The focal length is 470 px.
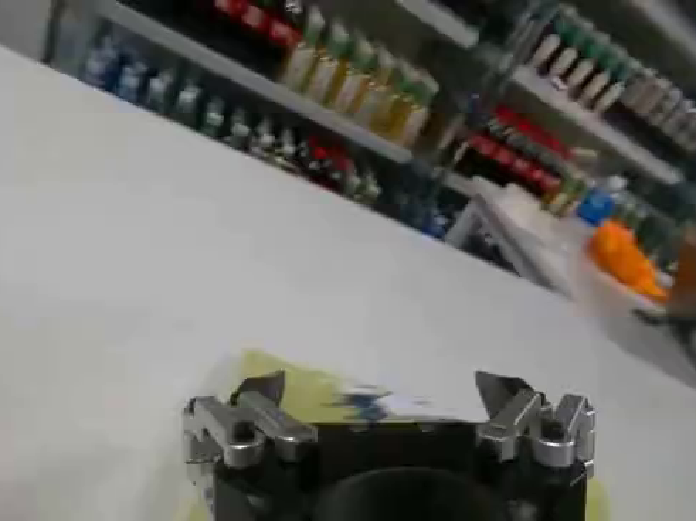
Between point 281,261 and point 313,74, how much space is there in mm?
930

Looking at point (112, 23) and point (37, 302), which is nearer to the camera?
point (37, 302)

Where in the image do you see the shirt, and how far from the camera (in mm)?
[313,401], 317 mm

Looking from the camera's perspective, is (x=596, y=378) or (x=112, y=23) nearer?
(x=596, y=378)

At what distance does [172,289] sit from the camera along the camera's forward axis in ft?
1.10

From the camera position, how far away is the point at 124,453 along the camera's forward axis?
227 millimetres

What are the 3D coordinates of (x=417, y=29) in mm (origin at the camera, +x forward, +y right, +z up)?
(1512, 225, 748)

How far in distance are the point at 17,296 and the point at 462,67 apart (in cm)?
127.9

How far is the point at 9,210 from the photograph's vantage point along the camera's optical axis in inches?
12.46

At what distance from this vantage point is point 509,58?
1155 mm

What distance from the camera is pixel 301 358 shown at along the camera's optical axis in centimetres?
34.5

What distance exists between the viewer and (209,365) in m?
0.30

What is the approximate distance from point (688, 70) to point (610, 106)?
357mm

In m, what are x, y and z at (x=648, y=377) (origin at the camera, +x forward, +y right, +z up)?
(0.706, 0.464, -0.181)

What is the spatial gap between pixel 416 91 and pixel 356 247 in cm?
91.3

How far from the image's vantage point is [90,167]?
1.322 ft

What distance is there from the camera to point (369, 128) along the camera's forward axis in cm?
133.6

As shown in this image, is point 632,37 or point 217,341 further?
point 632,37
